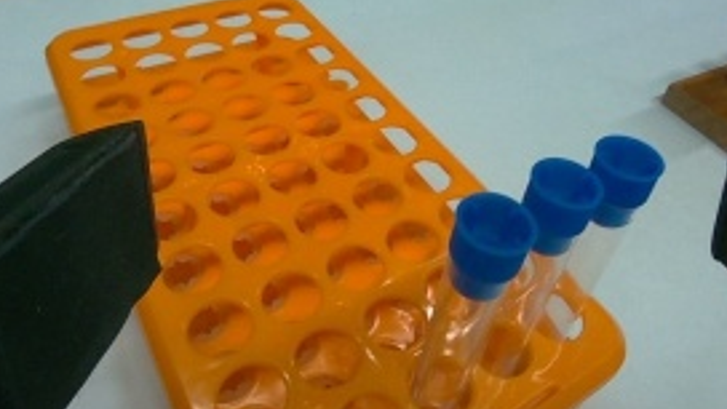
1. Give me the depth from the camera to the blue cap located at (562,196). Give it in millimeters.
Approximately 129 mm.
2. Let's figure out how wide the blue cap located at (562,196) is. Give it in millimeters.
Approximately 14 mm.
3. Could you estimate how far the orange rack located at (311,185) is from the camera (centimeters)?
Approximately 21.3 cm.
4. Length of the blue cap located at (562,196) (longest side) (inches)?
Approximately 0.9 in.
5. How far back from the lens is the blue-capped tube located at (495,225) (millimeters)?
Approximately 118 mm.
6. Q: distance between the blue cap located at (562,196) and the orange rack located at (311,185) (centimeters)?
Approximately 10.6 cm.
